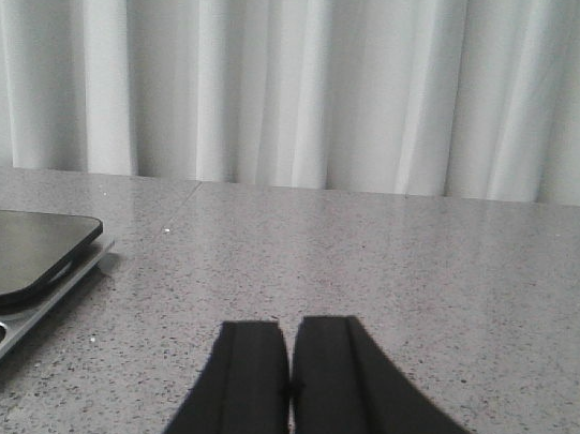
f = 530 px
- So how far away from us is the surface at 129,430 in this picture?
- 25.9 centimetres
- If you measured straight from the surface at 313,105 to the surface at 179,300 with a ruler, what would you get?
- 38.0 centimetres
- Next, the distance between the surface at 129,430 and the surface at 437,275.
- 30.0 centimetres
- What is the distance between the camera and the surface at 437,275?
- 46.8 centimetres
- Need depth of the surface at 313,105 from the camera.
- 68.7 centimetres
